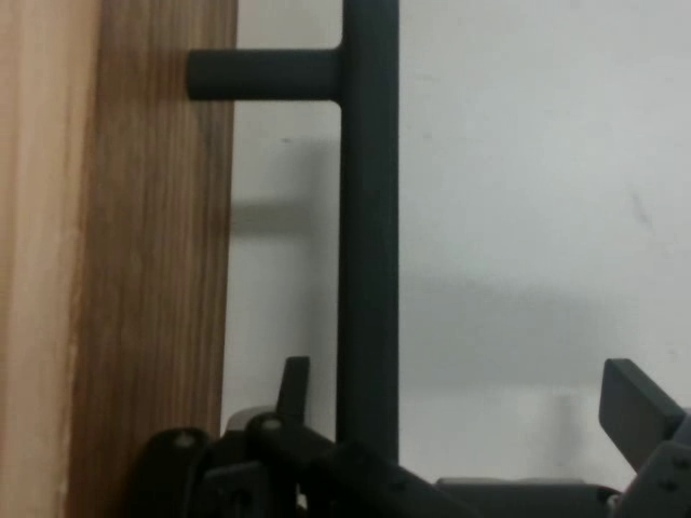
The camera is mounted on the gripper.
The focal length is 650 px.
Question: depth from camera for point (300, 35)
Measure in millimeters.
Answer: 250 mm

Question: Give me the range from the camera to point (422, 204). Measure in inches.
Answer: 9.3 in

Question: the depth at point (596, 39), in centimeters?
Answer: 24.2 cm

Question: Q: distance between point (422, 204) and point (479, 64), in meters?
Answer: 0.057 m

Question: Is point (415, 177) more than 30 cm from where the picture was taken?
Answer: nope

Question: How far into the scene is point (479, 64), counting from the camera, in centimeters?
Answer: 24.4 cm

